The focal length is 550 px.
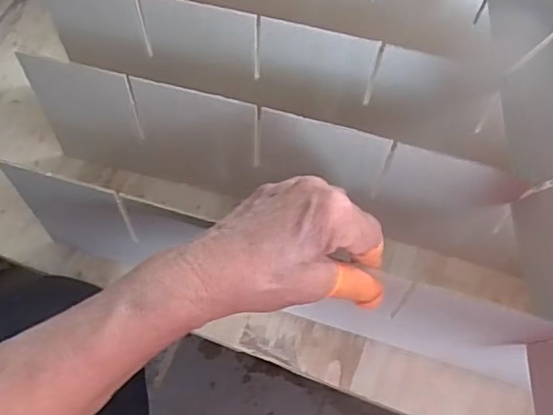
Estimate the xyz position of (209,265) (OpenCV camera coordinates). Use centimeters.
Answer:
(-3.4, 3.0, 28.6)

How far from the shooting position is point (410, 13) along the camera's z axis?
1.772 feet

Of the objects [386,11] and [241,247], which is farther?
[386,11]

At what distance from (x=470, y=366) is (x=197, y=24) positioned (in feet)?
1.168

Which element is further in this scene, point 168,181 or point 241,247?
point 168,181

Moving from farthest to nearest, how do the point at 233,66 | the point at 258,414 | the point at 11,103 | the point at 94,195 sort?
the point at 258,414 > the point at 11,103 > the point at 233,66 > the point at 94,195

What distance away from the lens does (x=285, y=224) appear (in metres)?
0.293

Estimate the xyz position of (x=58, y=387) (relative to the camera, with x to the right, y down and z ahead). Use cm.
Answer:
(-10.3, 8.5, 26.1)

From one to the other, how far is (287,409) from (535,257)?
0.470 meters

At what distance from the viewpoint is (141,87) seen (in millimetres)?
410

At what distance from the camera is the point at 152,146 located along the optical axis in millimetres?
474

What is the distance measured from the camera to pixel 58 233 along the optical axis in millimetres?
464

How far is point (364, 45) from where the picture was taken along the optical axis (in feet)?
1.423

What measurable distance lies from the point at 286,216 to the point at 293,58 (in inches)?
8.06

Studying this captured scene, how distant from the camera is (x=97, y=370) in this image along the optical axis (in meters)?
0.269

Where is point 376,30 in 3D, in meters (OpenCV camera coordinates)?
(0.102, -0.180, 0.564)

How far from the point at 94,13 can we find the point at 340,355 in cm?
35.0

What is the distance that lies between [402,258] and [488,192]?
11.3 centimetres

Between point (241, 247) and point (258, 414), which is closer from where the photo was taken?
point (241, 247)

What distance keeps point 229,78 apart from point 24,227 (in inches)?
8.90

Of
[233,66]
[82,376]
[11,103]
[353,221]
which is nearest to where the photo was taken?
[82,376]

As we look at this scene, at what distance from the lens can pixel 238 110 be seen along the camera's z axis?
39.9 centimetres

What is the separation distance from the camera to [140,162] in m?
0.506
